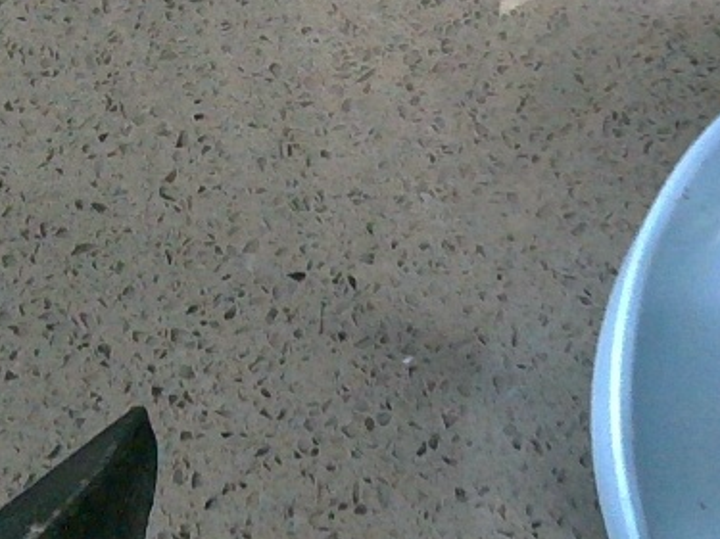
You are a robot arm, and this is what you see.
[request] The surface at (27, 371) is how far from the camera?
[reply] 15.6 cm
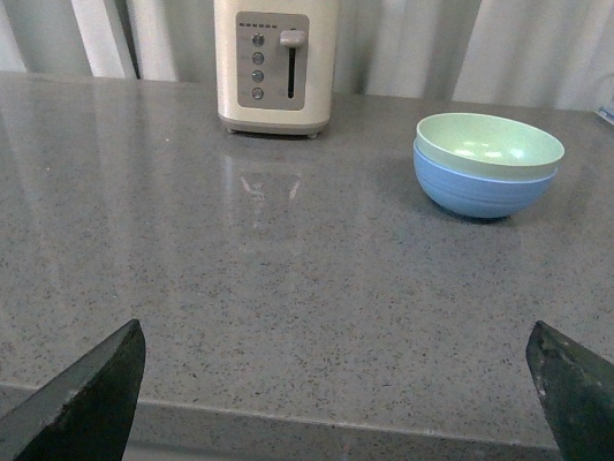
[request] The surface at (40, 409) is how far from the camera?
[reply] 6.8 cm
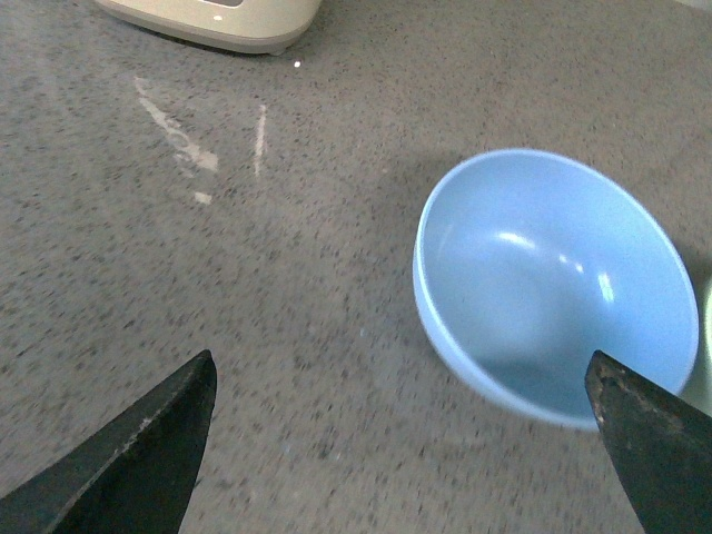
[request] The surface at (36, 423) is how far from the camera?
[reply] 18.3 cm
